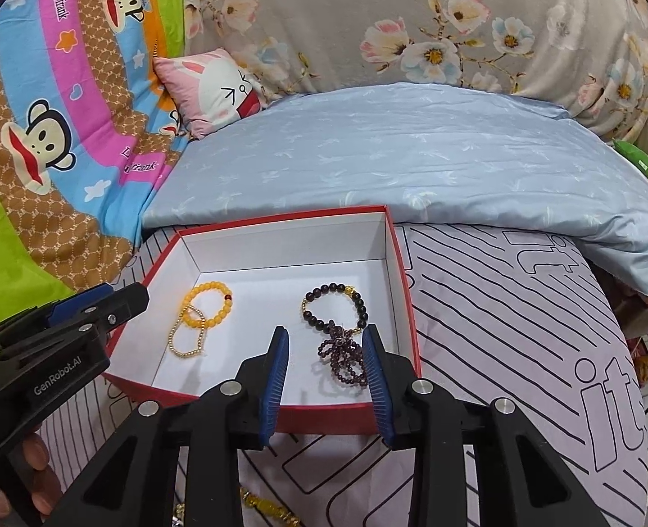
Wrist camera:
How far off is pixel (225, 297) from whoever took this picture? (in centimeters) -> 27.4 cm.
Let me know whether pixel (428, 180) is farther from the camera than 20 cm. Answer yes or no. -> Yes.
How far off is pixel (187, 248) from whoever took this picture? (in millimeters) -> 296 mm.
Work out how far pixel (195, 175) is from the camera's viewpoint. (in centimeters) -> 49.3 cm.
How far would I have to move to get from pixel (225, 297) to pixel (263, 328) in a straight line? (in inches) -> 2.3 in.
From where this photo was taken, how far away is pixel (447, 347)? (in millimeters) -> 199 mm.
